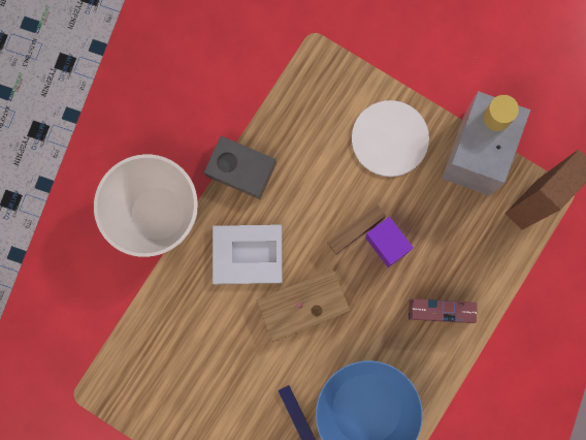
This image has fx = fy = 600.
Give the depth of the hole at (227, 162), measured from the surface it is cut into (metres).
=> 0.008 meters
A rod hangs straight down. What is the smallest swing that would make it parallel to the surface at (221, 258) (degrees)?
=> 90°
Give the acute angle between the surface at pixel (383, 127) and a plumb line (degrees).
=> 90°
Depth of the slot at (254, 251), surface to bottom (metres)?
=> 0.008 meters
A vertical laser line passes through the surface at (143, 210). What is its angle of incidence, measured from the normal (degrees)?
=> 0°
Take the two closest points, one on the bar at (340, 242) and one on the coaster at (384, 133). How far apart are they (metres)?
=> 0.037 meters
